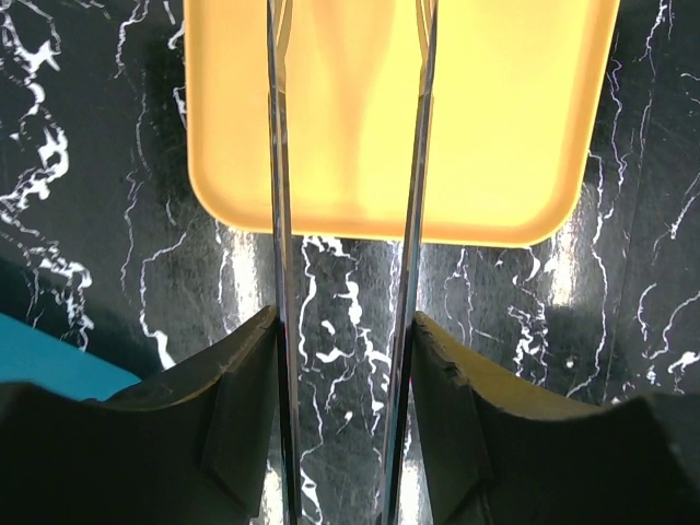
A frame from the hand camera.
Q: Farther one, the point at [184, 294] or the point at [206, 76]? Use a full sentence.
A: Comparing how far the point at [184, 294] and the point at [206, 76] are from the camera, the farther is the point at [184, 294].
Q: Does the camera see the point at [136, 366] from a shorter distance than the point at [490, 117]?
A: no
Q: which is nearer, the point at [501, 410] or the point at [104, 241]
Use a full sentence.
A: In the depth comparison of the point at [501, 410] and the point at [104, 241], the closer one is the point at [501, 410].
Q: Checking: how far is the point at [490, 117] from the point at [136, 366]? Reply in plain English.
A: Straight-line distance, the point at [490, 117] to the point at [136, 366]: 0.270 metres.
Q: How distant is the point at [184, 294] from the point at [206, 76]? Use a full sentence.
A: The direct distance between the point at [206, 76] and the point at [184, 294] works out to 0.129 metres.
